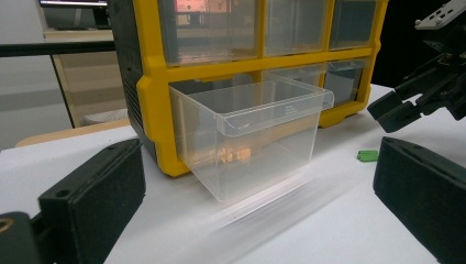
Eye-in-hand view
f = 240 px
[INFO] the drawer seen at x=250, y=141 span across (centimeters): 14
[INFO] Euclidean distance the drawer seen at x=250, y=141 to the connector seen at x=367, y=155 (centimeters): 20
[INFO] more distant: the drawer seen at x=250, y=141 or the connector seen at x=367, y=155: connector
